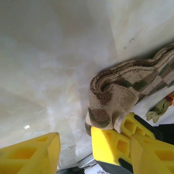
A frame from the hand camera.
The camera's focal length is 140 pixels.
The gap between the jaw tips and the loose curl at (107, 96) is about 3 cm.
